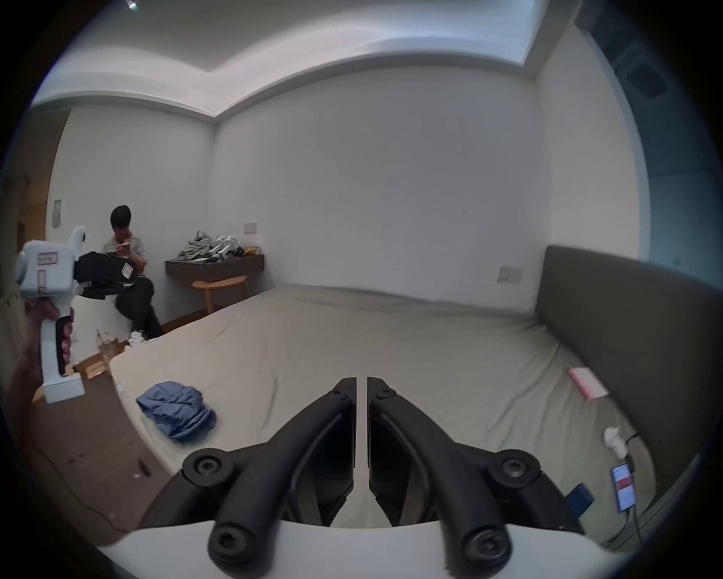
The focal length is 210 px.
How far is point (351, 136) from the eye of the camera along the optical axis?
4.346 ft

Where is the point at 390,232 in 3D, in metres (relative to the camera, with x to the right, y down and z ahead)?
(0.196, -0.397, 1.426)

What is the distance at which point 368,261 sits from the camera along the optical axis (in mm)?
1525

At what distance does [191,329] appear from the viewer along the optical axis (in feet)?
2.776

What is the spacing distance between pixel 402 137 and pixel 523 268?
1.234 meters

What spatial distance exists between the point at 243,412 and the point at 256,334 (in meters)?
0.478

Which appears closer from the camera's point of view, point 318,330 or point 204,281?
point 318,330

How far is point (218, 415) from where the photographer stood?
0.421m

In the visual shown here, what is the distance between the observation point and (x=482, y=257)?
1.274 meters

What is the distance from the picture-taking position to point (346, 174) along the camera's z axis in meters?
1.412

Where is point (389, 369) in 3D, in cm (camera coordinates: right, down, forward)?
(9.6, 27.5, 70.2)

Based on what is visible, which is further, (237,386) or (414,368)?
(414,368)

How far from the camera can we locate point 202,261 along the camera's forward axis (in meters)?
1.372

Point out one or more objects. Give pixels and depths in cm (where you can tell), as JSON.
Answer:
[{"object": "shirt", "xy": [175, 409]}, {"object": "person", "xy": [137, 303]}, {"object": "shelf", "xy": [216, 266], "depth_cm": 133.0}, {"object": "headboard", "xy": [626, 314]}]

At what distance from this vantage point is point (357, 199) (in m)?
1.437

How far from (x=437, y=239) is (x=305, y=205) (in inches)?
40.24

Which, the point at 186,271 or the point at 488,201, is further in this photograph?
the point at 186,271

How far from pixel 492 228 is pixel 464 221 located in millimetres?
199
